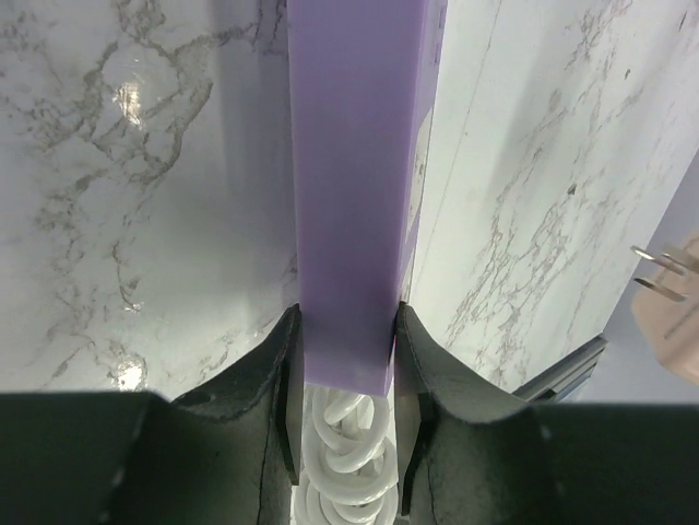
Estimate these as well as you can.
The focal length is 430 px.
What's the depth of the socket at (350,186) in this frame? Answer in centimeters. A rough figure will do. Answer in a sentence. The camera's distance to the socket at (350,186) comes out to 11 centimetres.
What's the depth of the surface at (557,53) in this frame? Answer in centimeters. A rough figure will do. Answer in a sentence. The camera's distance to the surface at (557,53) comes out to 22 centimetres.
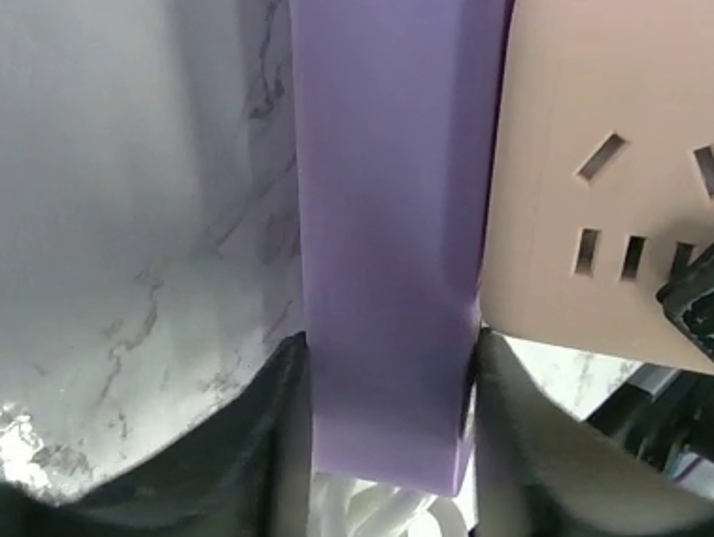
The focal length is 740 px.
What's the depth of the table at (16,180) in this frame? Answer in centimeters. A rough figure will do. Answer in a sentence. The camera's distance to the table at (16,180) comes out to 11 centimetres.
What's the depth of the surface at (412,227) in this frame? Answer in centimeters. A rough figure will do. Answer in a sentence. The camera's distance to the surface at (412,227) comes out to 11 centimetres.
